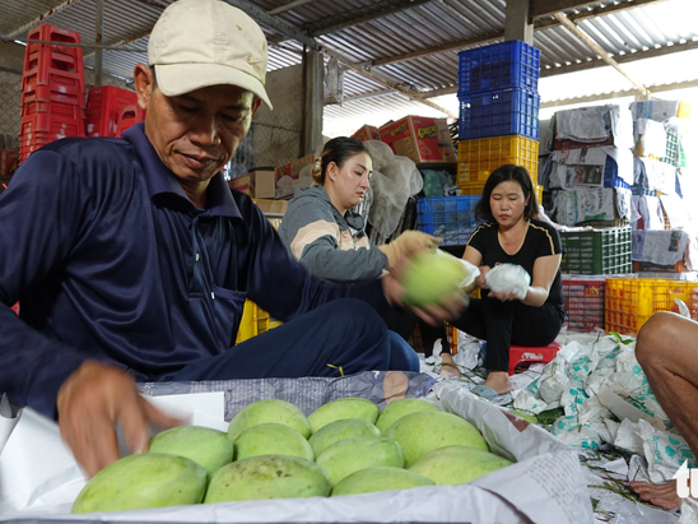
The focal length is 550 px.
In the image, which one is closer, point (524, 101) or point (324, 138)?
point (524, 101)

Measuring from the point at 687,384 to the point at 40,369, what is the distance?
1.94m

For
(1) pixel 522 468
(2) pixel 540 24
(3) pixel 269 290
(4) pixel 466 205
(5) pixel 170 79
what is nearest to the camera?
(1) pixel 522 468

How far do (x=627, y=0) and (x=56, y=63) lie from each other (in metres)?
6.28

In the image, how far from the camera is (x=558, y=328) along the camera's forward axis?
3716 millimetres

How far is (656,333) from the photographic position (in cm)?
190

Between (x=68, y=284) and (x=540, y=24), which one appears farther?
(x=540, y=24)

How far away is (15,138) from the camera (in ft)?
24.5

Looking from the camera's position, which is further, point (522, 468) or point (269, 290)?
point (269, 290)

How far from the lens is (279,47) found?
8.93 meters

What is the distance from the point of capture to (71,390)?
80 centimetres

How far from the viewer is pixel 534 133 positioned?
5.77 metres

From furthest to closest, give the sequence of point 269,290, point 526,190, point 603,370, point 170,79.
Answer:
point 526,190 → point 603,370 → point 269,290 → point 170,79

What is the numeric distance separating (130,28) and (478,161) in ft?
20.7

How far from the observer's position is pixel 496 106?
5582 millimetres

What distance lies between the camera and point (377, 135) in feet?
22.2

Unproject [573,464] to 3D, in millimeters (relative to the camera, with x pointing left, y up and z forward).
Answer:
(-284, -256, 680)

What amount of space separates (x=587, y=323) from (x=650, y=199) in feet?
11.5

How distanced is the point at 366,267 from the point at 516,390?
1459 millimetres

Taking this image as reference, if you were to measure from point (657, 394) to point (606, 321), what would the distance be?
313 centimetres

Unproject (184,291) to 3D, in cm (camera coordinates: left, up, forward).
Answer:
(40, -7, 134)

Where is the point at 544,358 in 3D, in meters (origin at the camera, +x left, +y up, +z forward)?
(-1.34, -0.66, 3.70)

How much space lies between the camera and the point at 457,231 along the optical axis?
5261 millimetres
